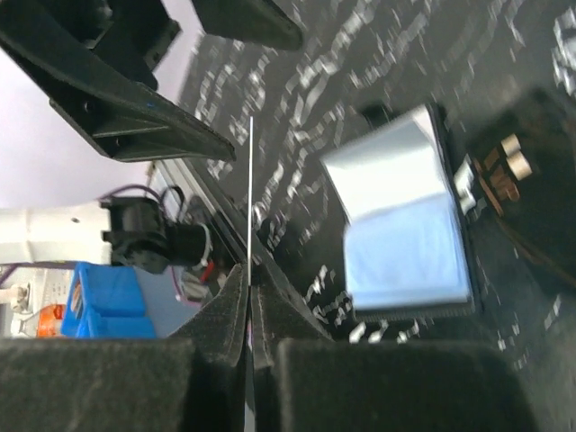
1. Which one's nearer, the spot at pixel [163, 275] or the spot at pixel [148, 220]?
the spot at pixel [148, 220]
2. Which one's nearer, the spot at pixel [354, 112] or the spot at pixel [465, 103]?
the spot at pixel [465, 103]
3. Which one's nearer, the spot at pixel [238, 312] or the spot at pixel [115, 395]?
the spot at pixel [115, 395]
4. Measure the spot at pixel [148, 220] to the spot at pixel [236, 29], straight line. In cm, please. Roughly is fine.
29 centimeters
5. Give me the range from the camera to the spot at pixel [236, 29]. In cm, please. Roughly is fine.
24 centimeters
